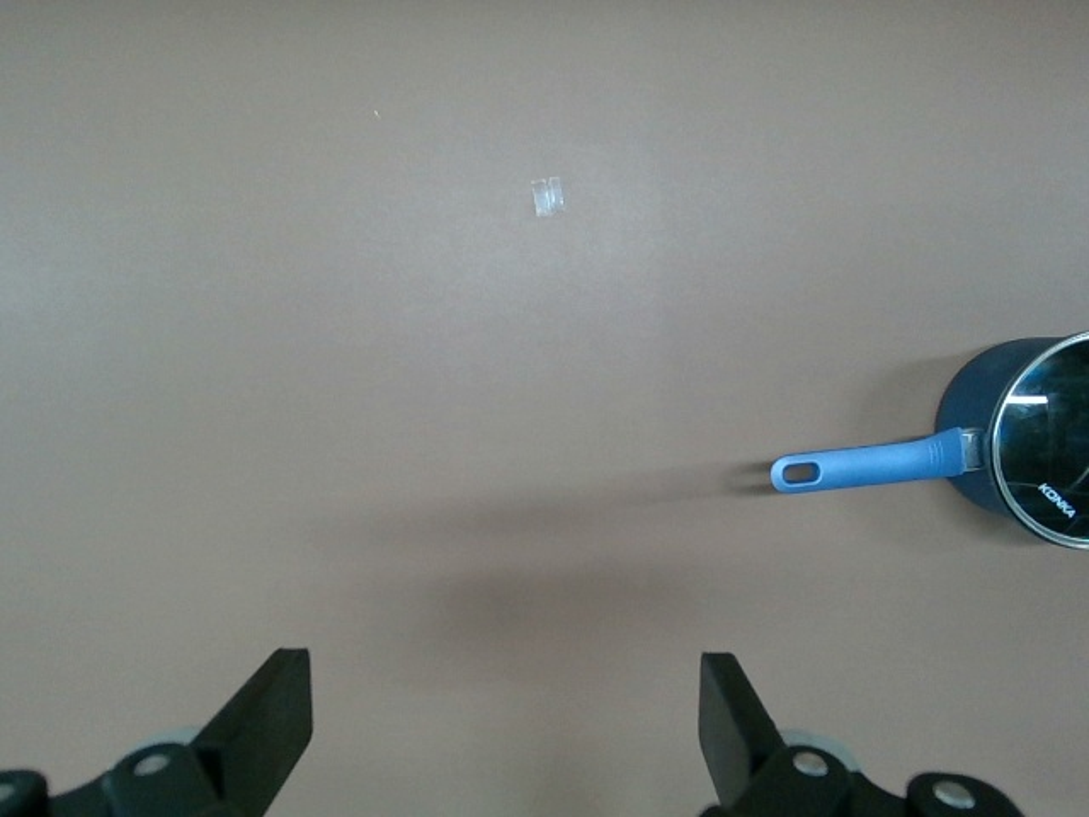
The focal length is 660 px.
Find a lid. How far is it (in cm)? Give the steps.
Pixel: (1042, 429)
Endpoints: (1040, 356), (1040, 535)
Span in the image = 535 - 356 = 179 px
Physical span: about 13.8 cm
Depth = focal length * physical span / span in the image = 660 * 13.8 / 179 = 50.9 cm
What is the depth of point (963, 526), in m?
0.589
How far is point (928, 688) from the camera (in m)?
0.602
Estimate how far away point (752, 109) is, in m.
0.554
